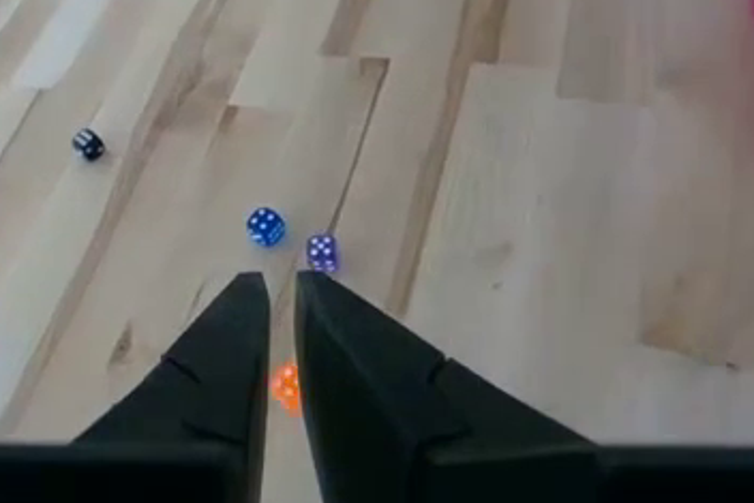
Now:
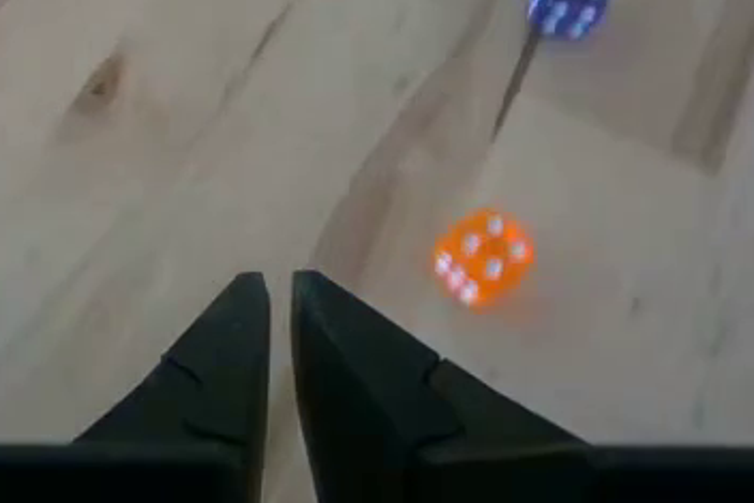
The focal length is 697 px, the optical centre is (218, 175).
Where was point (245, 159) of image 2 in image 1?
hidden
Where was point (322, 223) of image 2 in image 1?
hidden
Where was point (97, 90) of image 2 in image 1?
[121, 347]
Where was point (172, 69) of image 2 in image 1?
[153, 328]
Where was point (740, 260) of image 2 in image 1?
hidden
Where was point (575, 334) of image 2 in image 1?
hidden
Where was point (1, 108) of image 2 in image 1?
[80, 363]
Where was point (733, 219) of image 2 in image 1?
hidden
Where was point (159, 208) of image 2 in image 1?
hidden
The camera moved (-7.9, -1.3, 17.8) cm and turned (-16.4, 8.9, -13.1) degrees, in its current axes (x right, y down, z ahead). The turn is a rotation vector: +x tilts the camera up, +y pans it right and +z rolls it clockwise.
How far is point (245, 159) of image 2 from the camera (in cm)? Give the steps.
Match in image 1: hidden, so can't triangulate
Depth ≈ 15.2 cm
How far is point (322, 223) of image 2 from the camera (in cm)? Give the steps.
Match in image 1: hidden, so can't triangulate
Depth ≈ 14.6 cm
